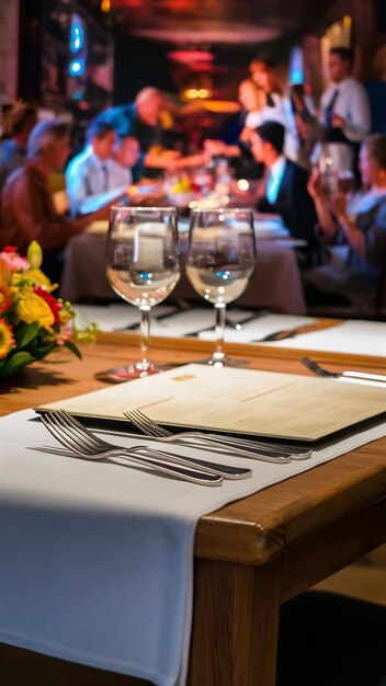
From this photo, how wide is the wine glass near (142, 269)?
0.3 ft.
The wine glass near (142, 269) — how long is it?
0.6 ft.
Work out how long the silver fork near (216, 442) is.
0.6 ft.
